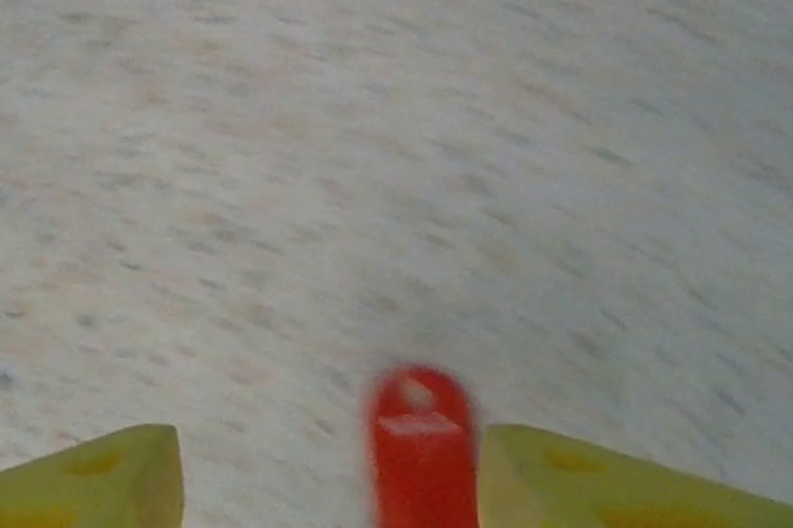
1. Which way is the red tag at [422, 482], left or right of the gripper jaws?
Right, I think.
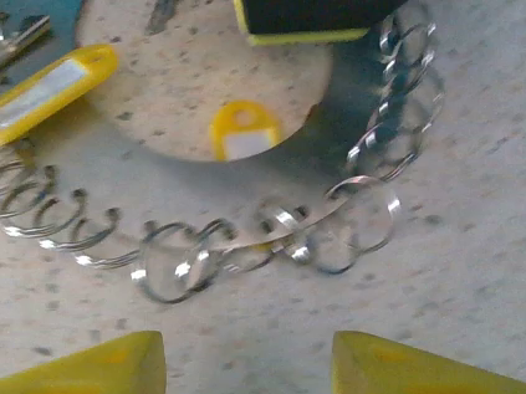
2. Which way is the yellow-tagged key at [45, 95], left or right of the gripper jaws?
Left, I think.
